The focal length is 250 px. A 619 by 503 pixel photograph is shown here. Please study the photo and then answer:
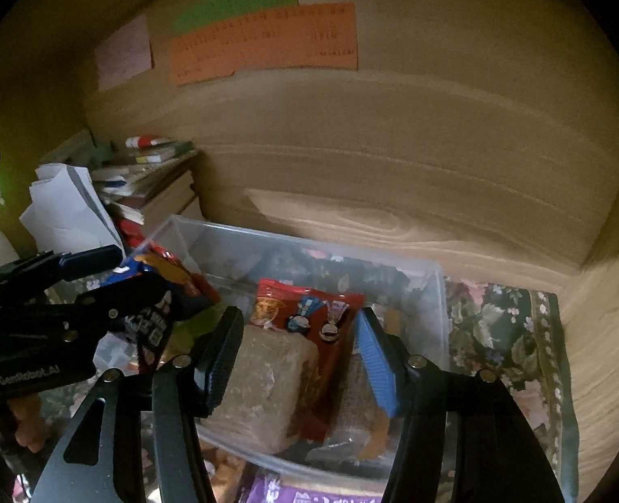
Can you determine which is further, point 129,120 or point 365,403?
point 129,120

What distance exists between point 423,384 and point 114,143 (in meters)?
0.47

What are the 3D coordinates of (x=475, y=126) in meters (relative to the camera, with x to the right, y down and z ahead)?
(0.139, -0.104, 0.156)

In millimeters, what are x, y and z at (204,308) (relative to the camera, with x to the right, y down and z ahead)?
(-79, 43, 174)

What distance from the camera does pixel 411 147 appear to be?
0.630ft

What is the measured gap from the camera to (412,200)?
0.736 ft

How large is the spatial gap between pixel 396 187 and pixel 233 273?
18.5cm

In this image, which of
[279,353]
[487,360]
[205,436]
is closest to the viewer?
[205,436]

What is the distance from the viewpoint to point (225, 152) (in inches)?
10.11

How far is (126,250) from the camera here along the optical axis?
0.26 metres

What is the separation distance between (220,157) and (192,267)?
129 millimetres

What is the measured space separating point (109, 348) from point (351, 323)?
206 mm

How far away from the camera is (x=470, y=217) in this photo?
0.691ft

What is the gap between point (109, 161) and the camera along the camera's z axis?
10.89 inches

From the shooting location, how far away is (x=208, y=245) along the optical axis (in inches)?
9.05

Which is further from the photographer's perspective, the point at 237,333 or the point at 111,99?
the point at 111,99

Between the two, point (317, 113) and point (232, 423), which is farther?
point (317, 113)

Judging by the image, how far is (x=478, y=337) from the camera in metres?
0.20

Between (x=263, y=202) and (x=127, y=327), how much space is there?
208 millimetres

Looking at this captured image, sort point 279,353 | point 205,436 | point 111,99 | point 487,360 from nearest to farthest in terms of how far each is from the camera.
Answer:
point 205,436
point 279,353
point 487,360
point 111,99

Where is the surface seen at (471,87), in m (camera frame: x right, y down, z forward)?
(0.130, -0.130, 0.136)

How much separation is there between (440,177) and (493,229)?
3.29 inches

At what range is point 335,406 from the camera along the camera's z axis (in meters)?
0.14
